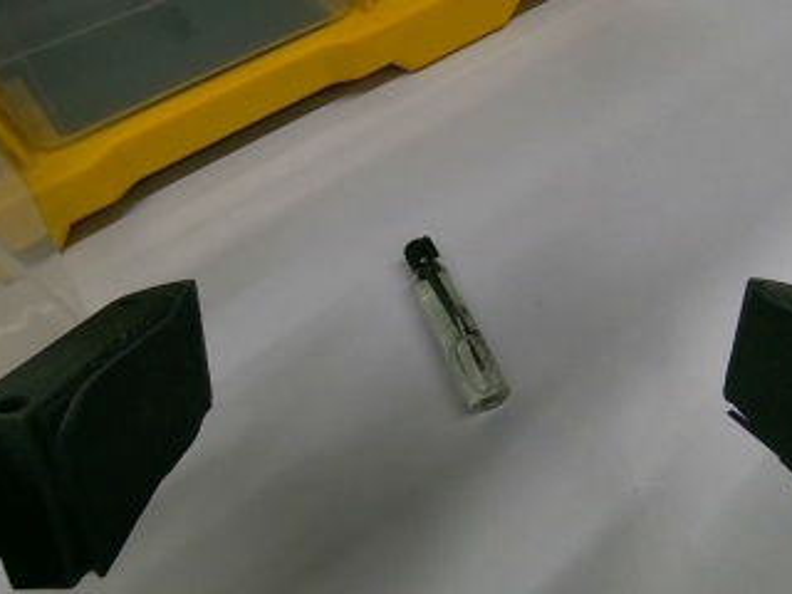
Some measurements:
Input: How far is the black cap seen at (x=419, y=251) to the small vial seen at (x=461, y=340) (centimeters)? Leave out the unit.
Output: 3
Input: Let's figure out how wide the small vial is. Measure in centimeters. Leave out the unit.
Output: 1
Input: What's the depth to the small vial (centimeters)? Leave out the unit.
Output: 14
